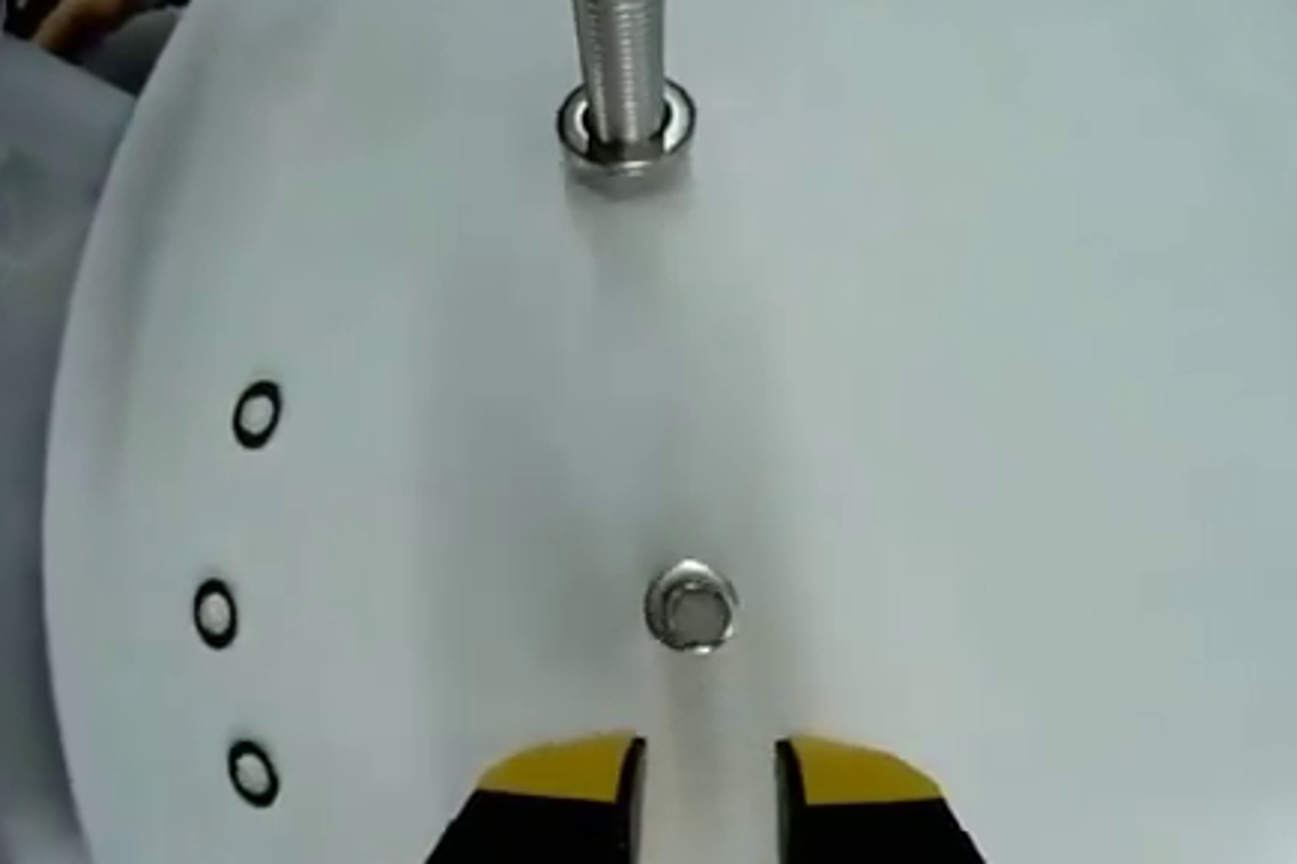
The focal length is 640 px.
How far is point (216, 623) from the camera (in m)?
0.132
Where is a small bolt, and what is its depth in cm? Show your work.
Position in the image: (691, 608)
Edges: (658, 576), (723, 641)
Size in the image = √((723 - 658)² + (641 - 576)²) = 92 px
Actual size ≈ 2.0 cm
Distance = focal length · actual size / size in the image = 640 · 2.0 / 92 = 13.9 cm
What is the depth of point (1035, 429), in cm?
14.6
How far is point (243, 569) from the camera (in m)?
0.135
